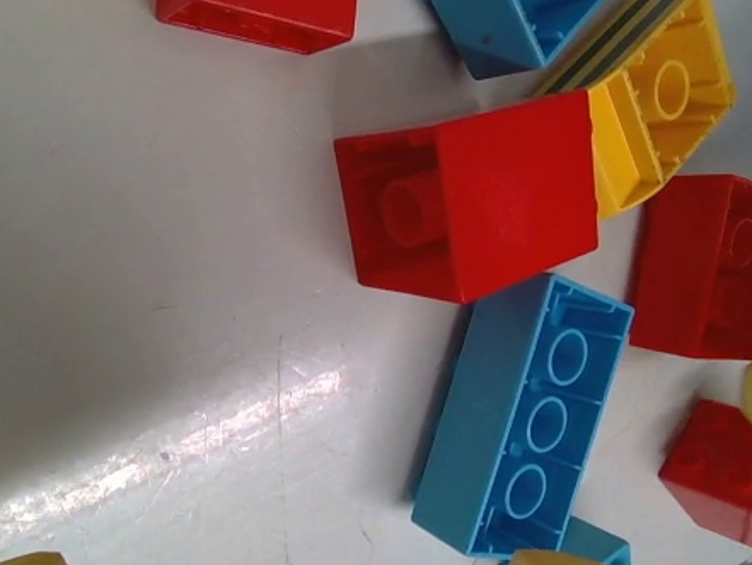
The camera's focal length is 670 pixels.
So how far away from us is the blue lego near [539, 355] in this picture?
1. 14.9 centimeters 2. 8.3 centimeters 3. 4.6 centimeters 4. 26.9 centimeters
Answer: 1
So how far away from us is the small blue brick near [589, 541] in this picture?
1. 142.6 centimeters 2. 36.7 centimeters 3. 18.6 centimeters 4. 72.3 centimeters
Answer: 3
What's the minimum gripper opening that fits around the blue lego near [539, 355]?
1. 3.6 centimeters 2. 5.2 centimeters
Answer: 1
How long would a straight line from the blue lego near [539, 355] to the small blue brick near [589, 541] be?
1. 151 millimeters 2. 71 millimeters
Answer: 2
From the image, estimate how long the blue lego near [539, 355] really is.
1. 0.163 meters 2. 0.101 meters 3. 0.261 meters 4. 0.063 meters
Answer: 4
